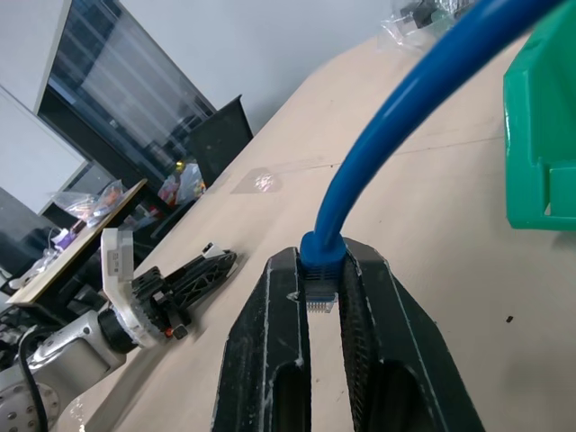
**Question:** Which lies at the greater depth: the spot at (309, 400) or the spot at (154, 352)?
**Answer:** Comparing how far the spot at (309, 400) and the spot at (154, 352) are from the camera, the farther is the spot at (154, 352).

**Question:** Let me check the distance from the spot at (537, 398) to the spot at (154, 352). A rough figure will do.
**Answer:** The 3D distance between the spot at (537, 398) and the spot at (154, 352) comes to 32 centimeters.

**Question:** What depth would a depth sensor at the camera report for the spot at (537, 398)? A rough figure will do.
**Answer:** Seen from the camera, the spot at (537, 398) lies at a depth of 12 centimeters.

